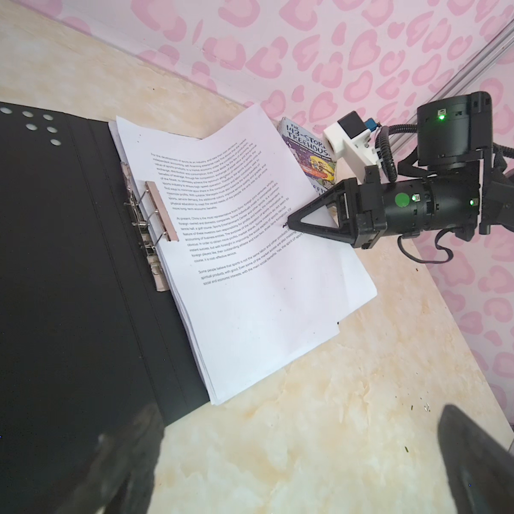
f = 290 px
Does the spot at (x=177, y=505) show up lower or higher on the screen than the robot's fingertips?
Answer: Lower
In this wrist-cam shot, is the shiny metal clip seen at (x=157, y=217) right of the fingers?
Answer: No
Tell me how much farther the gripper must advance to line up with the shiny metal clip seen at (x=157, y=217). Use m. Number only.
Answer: 0.214
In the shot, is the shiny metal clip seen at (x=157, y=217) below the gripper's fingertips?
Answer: No
